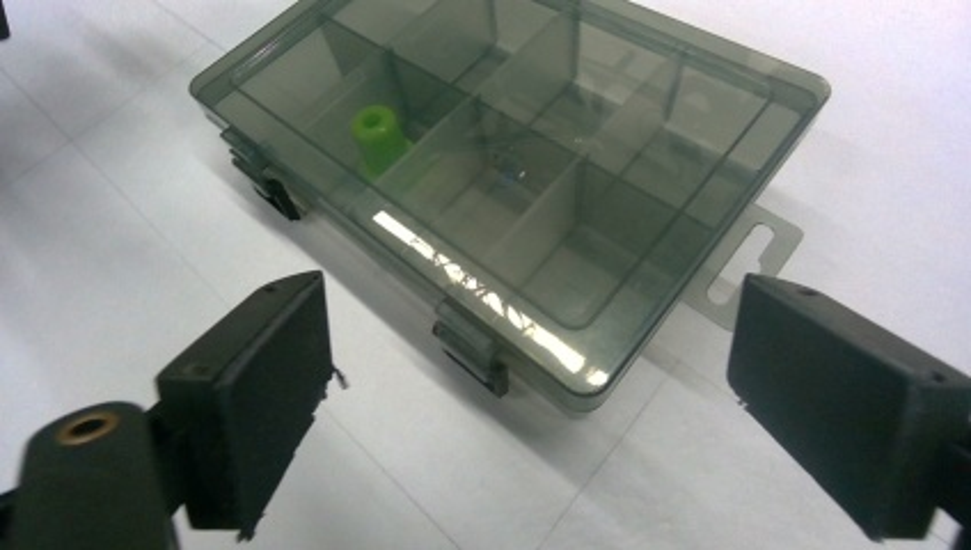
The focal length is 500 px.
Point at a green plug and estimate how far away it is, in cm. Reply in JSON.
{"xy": [383, 143], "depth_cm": 18.7}
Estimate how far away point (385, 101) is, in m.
0.217
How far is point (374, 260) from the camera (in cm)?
19.7
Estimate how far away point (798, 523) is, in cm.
14.6
